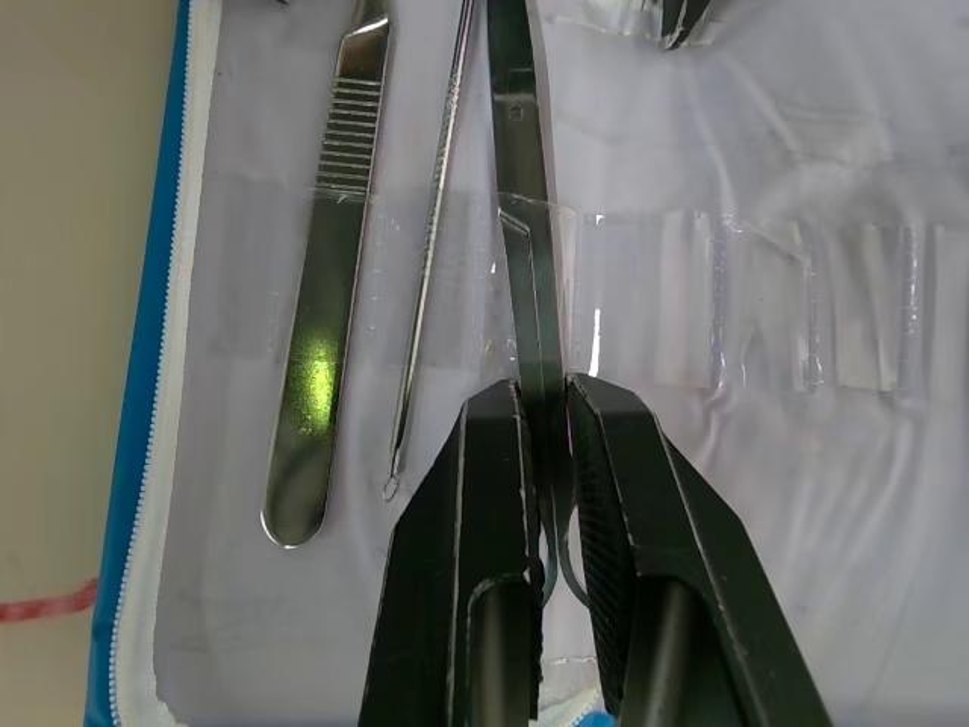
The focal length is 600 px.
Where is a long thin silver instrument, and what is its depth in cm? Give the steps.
Position in the image: (294, 508)
Edges: (303, 268), (357, 277)
Size in the image = √((357 − 303)² + (277 − 268)²) = 55 px
True size ≈ 1.1 cm
Depth = focal length × true size ÷ size in the image = 600 × 1.1 ÷ 55 = 12.0 cm
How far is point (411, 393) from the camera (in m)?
0.124
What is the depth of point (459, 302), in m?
0.123
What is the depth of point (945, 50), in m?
0.132
